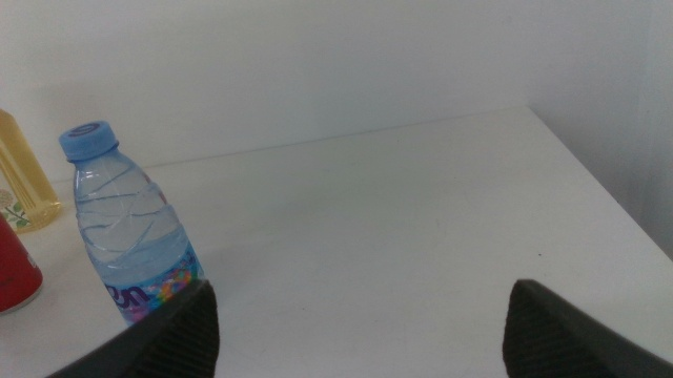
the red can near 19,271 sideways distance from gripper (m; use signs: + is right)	-0.29
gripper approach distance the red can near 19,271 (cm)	27
